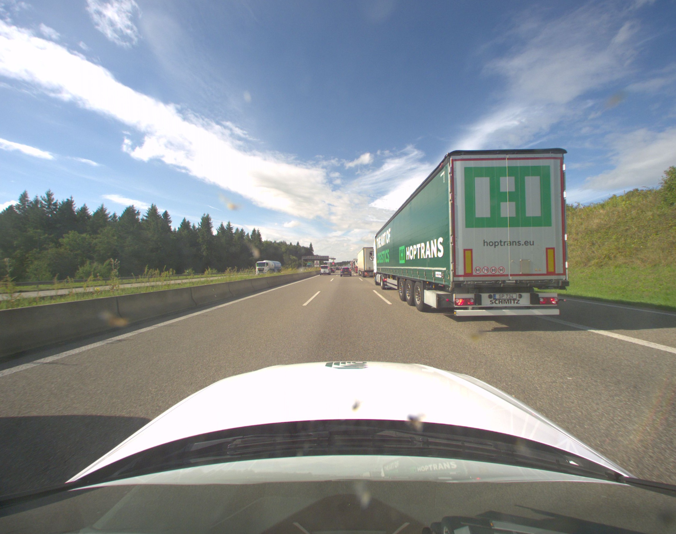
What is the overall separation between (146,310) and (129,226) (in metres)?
87.7

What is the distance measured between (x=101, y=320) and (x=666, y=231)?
2585 centimetres

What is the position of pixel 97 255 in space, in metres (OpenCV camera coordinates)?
(-65.99, -2.70, 68.19)

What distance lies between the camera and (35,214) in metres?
78.6

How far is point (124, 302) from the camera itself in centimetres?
763

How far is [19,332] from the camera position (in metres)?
5.14

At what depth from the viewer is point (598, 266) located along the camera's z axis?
51.8ft

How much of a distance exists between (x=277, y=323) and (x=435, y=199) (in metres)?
5.24

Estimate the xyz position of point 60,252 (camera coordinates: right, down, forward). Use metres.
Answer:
(-64.89, -3.08, 58.24)

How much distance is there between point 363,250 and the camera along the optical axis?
32.4 m

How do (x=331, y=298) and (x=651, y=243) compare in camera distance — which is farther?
(x=651, y=243)

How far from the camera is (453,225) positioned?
18.2 ft

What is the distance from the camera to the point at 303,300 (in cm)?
1185

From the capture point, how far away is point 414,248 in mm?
8501

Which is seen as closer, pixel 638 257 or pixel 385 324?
pixel 385 324

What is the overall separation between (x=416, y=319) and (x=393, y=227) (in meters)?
6.00

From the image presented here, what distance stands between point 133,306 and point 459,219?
9.66 meters

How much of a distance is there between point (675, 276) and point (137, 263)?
98104 mm

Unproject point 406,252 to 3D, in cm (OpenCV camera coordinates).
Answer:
(243, -49, 958)

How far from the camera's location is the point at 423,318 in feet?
23.9

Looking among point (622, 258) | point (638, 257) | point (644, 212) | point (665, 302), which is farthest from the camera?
point (644, 212)

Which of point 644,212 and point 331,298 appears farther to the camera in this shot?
point 644,212

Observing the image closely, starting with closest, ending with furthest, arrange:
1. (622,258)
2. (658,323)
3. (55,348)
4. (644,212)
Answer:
(55,348)
(658,323)
(622,258)
(644,212)
